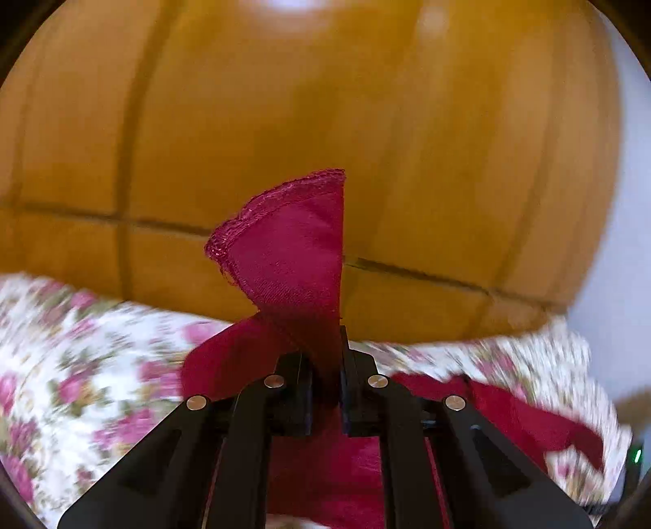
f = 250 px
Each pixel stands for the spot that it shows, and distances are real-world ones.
I want to know how far point (128, 381) is from point (218, 116). Answer in a sentence. The straight-line distance between point (128, 381) and point (218, 116) is 357 mm.
Determine whether point (448, 343) is positioned at a distance of less than 900 mm from the camera. Return a boolean. True
Out of point (165, 171) and point (462, 389), which one is the farther away? Answer in a sentence. Comparing point (462, 389) and point (165, 171), the more distant object is point (462, 389).
Depth check: which is nearer the camera, point (128, 381) or point (218, 116)? Answer in a sentence. Of point (128, 381) and point (218, 116), the shallower in depth is point (128, 381).
